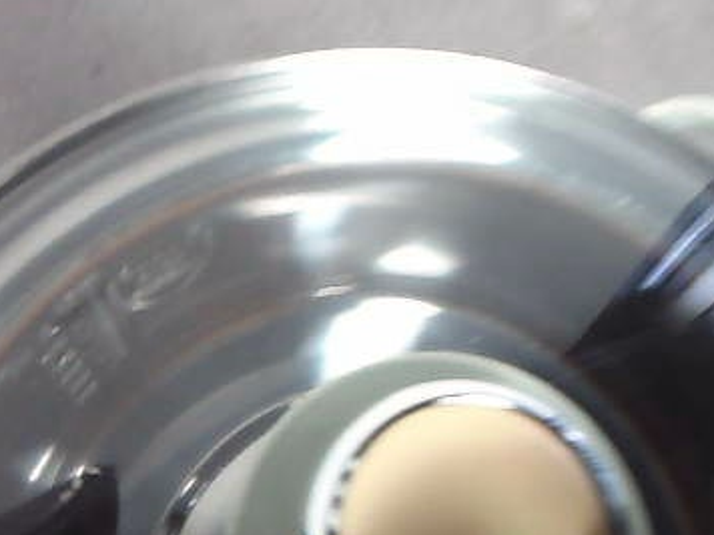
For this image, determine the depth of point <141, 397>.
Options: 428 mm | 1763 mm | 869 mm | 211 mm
211 mm
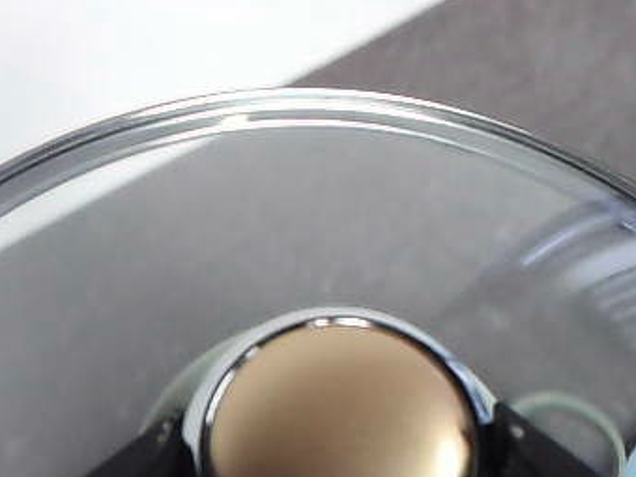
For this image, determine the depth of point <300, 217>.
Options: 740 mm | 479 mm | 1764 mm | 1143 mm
740 mm
